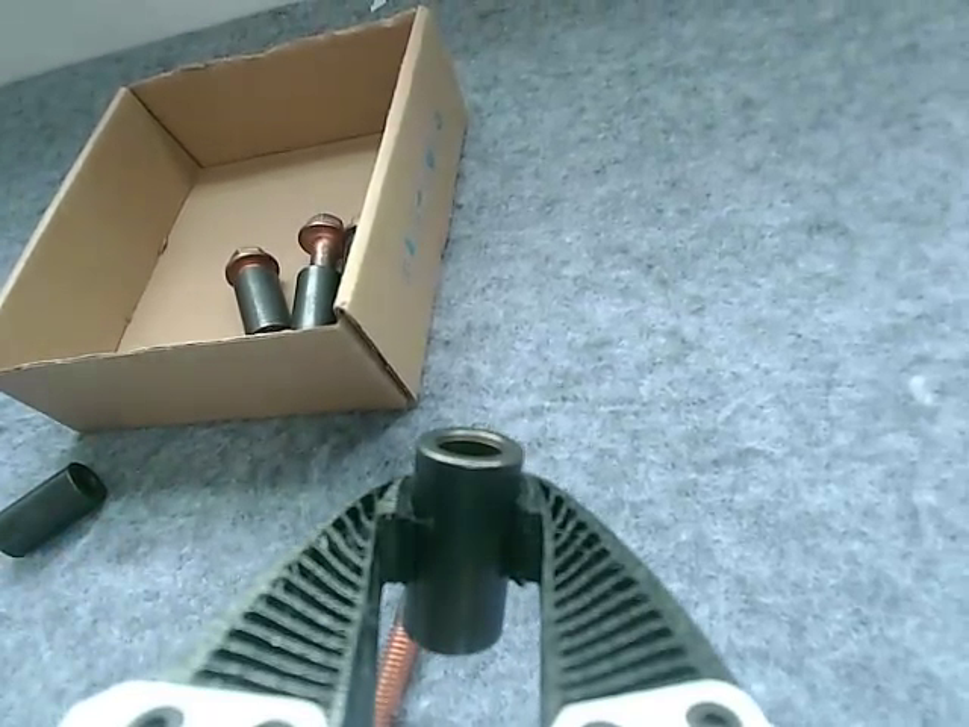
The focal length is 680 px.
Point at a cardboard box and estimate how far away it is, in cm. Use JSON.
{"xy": [206, 159], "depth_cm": 34.2}
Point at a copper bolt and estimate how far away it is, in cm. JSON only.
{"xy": [321, 235], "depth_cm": 26.7}
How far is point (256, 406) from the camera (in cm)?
24.0
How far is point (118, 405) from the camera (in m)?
0.247
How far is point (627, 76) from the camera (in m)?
0.291
